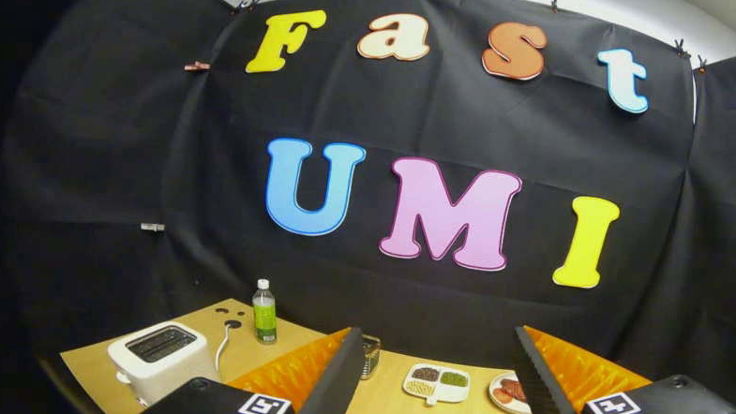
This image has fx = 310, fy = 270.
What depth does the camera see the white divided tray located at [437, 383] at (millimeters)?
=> About 596 mm from the camera.
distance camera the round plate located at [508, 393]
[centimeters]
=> Approximately 52.5 cm.
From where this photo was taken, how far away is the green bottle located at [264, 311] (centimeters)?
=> 75.1 cm, roughly.
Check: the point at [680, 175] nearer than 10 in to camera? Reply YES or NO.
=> NO
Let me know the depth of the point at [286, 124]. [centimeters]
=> Roughly 98.8 cm.
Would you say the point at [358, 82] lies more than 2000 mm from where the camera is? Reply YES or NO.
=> NO
